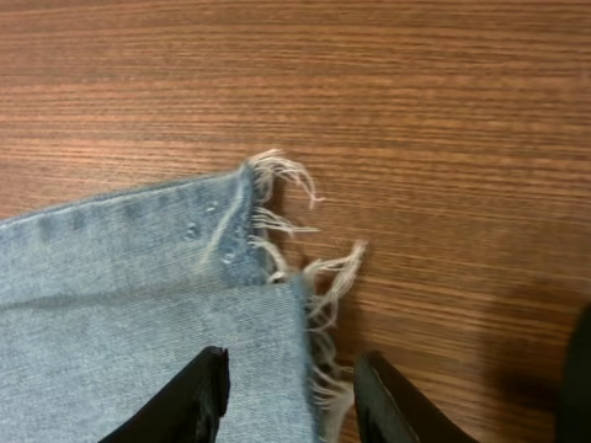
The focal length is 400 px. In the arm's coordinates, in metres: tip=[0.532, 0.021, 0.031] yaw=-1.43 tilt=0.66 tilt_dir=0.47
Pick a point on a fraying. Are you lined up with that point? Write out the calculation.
Fraying: at (271, 165)
Where the gripper would land if lowered vertically: (319, 347)
Gap right in the image ≈ -0.018 m
Gap up in the image ≈ 0.064 m
Image right, in the arm's axes = (cos(yaw), sin(yaw)) = (cos(-1.43), sin(-1.43)) = (0.140, -0.990)
Image up, in the arm's axes = (-sin(yaw), cos(yaw)) = (0.990, 0.140)
Move = gap right × image right + gap up × image up = -0.018 × (0.140, -0.990) + 0.064 × (0.990, 0.140) = (0.061, 0.027) m
New position = tip + move = (0.532, 0.021) + (0.061, 0.027) = (0.593, 0.048) m
Distance to move = √(0.061² + 0.027²) = 0.067 m
Lined up (within 0.02 m)? 0.067 ≥ 0.02, so no
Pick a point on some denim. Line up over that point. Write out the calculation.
Denim: at (65, 302)
Where the gripper would land if lowered vertically: (319, 347)
Gap right in the image ≈ -0.106 m
Gap up in the image ≈ 0.014 m
Image right, in the arm's axes = (cos(yaw), sin(yaw)) = (cos(-1.43), sin(-1.43)) = (0.140, -0.990)
Image up, in the arm's axes = (-sin(yaw), cos(yaw)) = (0.990, 0.140)
Move = gap right × image right + gap up × image up = -0.106 × (0.140, -0.990) + 0.014 × (0.990, 0.140) = (-0.001, 0.107) m
New position = tip + move = (0.532, 0.021) + (-0.001, 0.107) = (0.531, 0.128) m
Distance to move = √((-0.001)² + 0.107²) = 0.107 m
Lined up already (within 0.02 m)? 0.107 ≥ 0.02, so no
